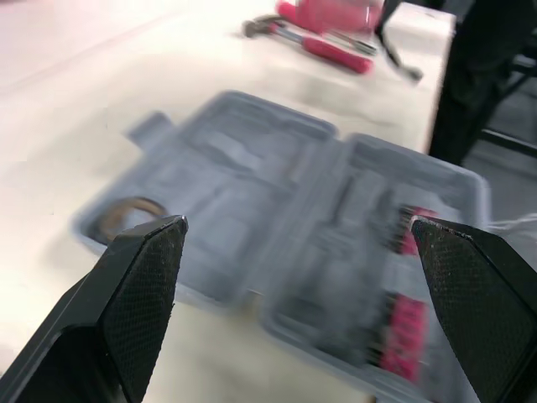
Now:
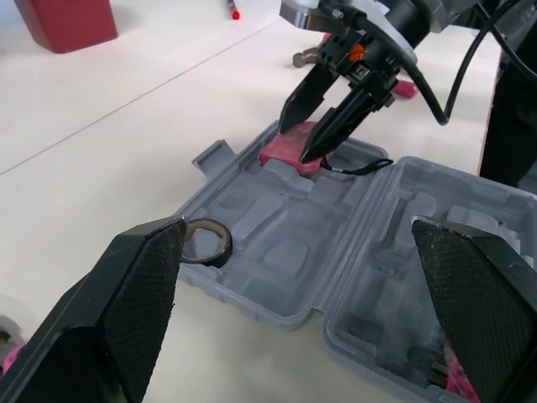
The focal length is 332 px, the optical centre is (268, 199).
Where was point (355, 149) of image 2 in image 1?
[304, 124]
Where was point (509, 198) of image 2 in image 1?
[453, 176]
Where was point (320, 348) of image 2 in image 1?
[259, 333]
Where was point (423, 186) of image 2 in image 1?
[370, 164]
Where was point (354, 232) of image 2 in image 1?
[298, 211]
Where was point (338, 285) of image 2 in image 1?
[279, 266]
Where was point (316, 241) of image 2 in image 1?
[259, 220]
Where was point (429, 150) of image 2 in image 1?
[378, 127]
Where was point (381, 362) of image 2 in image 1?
[320, 344]
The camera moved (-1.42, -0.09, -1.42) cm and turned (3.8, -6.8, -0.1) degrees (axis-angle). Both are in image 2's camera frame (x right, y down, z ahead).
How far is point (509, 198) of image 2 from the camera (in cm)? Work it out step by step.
Match in image 1: (453, 176)
Lens distortion: small
Without the rotation = (453, 176) rotated by (-3.8, 6.8, 0.1) degrees = (508, 198)
Shift in x = 508 - 509 = -1 px, too small to triangulate
Depth by eye ≈ 26.8 cm
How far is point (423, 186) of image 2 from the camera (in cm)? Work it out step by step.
Match in image 1: (370, 164)
Lens distortion: small
Without the rotation = (370, 164) rotated by (-3.8, 6.8, 0.1) degrees = (414, 185)
Shift in x = 414 - 423 = -9 px, too small to triangulate
Depth by eye ≈ 28.2 cm
